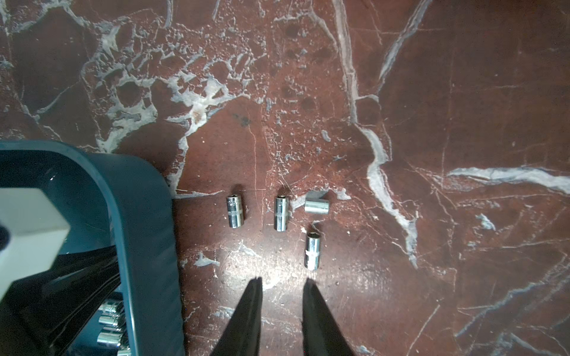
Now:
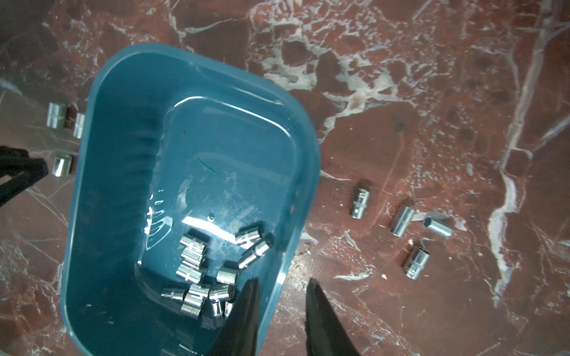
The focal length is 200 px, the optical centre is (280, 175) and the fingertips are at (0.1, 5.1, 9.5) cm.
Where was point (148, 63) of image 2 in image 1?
out of view
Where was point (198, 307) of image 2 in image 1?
out of view
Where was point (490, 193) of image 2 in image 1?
[356, 152]
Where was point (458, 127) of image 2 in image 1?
[297, 99]
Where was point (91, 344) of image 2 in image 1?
out of view
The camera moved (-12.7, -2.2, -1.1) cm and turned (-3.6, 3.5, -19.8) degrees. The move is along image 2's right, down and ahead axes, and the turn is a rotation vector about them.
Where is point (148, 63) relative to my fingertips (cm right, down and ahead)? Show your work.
Same point in image 1: out of view, so can't triangulate
Estimated depth: about 13.8 cm
Right of the camera: about -9.1 cm
Down from the camera: about -7.2 cm
From the fingertips = (right, down, depth) - fingertips = (-9.1, -7.2, 13.8) - (0.1, 5.1, 9.5) = (-9.2, -12.3, 4.3) cm
Between the fingers? no
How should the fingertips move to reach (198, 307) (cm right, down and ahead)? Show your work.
Same point in image 1: out of view, so can't triangulate
Estimated depth: about 21.0 cm
Right of the camera: about -8.6 cm
Down from the camera: about 12.9 cm
From the fingertips = (right, down, depth) - fingertips = (-8.6, 12.9, 21.0) - (0.1, 5.1, 9.5) = (-8.7, 7.8, 11.5) cm
Between the fingers? no
